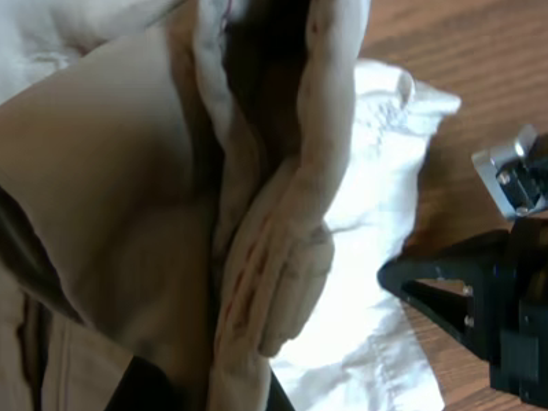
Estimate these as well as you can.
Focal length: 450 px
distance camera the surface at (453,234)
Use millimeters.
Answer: 349 mm
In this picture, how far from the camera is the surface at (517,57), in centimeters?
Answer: 34.6 cm
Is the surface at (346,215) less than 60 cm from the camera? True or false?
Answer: true
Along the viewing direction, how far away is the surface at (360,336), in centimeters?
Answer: 32.3 cm
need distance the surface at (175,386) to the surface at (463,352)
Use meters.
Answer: 0.341 m
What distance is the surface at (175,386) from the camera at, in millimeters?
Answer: 74 mm
